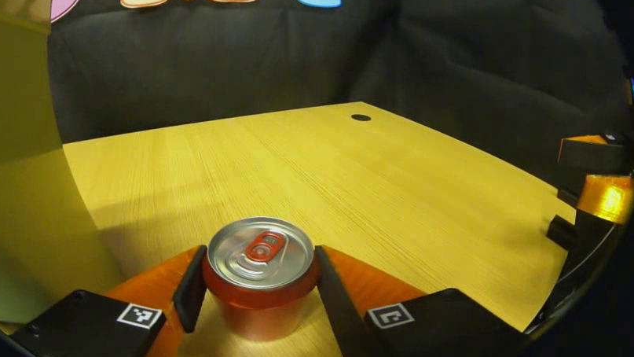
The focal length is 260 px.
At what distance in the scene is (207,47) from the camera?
46.9 cm

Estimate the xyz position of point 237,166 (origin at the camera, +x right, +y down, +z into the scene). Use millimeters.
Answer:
(-129, -21, 390)

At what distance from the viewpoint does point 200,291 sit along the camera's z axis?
11.1 centimetres

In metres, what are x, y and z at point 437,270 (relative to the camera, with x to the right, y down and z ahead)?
(0.133, 0.115, 0.231)

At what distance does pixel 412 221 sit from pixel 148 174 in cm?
39.5

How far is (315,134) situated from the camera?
0.54 metres

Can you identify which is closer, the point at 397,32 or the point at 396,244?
the point at 396,244

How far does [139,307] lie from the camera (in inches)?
2.50

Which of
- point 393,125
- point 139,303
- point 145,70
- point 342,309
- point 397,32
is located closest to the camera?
point 139,303

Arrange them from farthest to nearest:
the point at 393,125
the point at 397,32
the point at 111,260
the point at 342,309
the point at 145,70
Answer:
the point at 397,32 → the point at 393,125 → the point at 145,70 → the point at 111,260 → the point at 342,309

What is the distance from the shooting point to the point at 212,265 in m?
0.11

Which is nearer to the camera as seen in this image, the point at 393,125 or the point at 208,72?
the point at 208,72

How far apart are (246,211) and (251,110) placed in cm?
43.9

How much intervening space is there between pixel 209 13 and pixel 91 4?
0.30m

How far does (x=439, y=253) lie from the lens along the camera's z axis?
9.90 inches

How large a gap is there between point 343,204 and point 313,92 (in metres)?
0.51

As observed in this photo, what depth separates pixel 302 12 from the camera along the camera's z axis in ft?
1.79

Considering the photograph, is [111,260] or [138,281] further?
[111,260]

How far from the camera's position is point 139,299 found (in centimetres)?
7.2

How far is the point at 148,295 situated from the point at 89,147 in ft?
1.74

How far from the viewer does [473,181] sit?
1.296 ft

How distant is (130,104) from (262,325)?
0.59 metres

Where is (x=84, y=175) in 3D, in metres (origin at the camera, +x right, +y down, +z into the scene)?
(-0.391, 0.015, 0.290)
